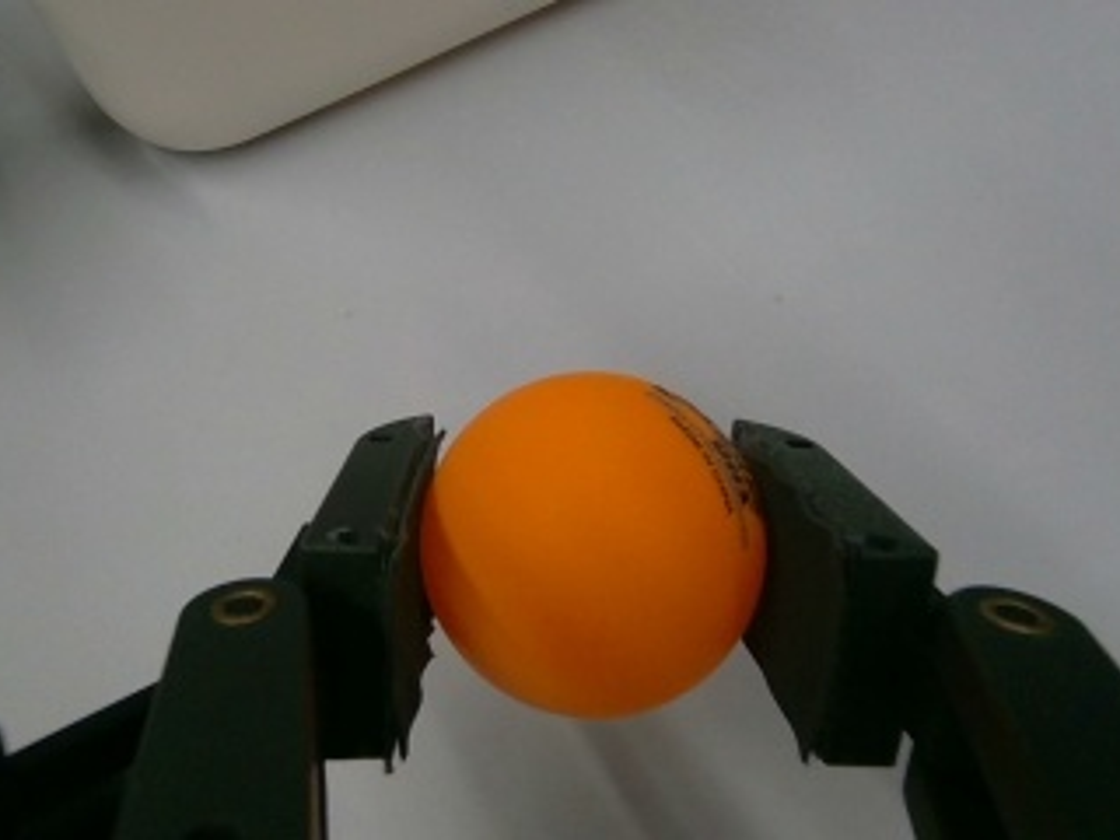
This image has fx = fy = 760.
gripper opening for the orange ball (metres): 0.036
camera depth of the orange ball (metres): 0.075
